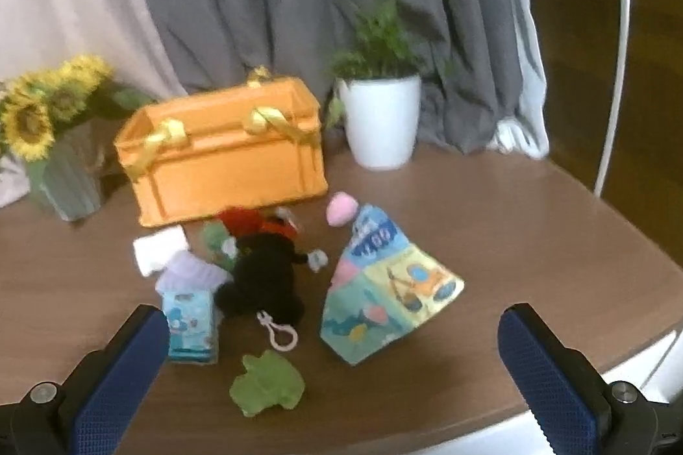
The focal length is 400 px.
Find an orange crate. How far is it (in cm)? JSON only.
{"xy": [195, 156], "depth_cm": 52.4}
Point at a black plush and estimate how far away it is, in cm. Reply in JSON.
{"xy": [263, 274], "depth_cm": 39.1}
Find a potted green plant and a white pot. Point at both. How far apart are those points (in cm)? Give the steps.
Potted green plant: at (378, 74), depth ≈ 61.2 cm
White pot: at (382, 110), depth ≈ 60.4 cm
Gap in the image plane ≈ 5.9 cm
Depth gap = 61.2 − 60.4 = 0.8 cm
Distance = √(gap in the image plane² + depth gap²) = √(5.9² + 0.8²) = 6.0 cm
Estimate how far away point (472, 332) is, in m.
0.356
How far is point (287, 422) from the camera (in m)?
0.291
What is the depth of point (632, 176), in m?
0.450
